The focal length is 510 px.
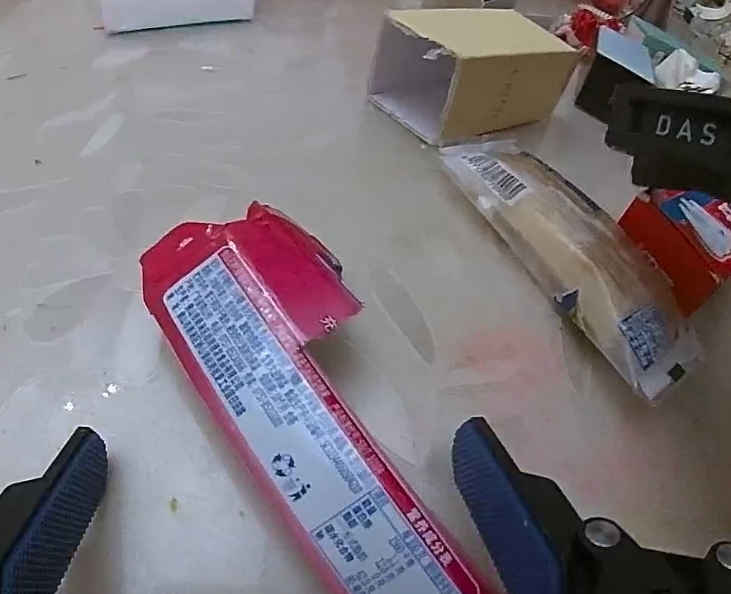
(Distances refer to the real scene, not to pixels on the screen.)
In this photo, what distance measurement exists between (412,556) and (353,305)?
0.06 m

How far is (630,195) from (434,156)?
0.11 meters

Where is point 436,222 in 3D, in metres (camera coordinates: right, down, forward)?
(0.027, -0.027, 0.187)

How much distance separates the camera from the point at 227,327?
114 mm

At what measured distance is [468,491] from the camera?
0.11m

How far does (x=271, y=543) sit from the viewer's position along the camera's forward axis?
0.11 meters

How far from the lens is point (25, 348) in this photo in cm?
12.2

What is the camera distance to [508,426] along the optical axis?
0.466ft

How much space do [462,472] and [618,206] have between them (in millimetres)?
170

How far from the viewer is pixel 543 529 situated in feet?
0.26

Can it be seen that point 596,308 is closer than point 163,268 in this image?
No

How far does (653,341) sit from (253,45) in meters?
0.24

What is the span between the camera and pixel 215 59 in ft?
0.77

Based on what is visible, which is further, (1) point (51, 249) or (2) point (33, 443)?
(1) point (51, 249)

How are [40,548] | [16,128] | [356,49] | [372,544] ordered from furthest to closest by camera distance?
[356,49] → [16,128] → [372,544] → [40,548]

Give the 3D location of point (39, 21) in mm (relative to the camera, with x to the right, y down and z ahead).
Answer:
(-202, -183, 244)

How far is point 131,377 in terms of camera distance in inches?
4.95
